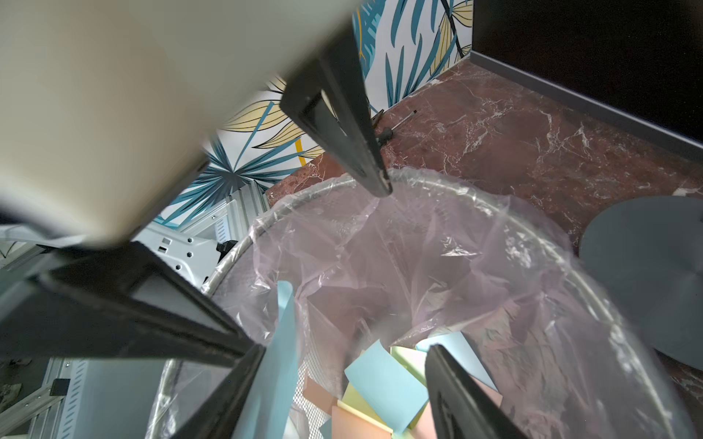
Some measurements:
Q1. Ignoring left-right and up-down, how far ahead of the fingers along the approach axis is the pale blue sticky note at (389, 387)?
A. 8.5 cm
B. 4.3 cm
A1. A

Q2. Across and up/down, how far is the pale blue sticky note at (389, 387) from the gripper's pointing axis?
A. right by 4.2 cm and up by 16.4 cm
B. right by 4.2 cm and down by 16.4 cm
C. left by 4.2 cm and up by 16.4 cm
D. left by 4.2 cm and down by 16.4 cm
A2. B

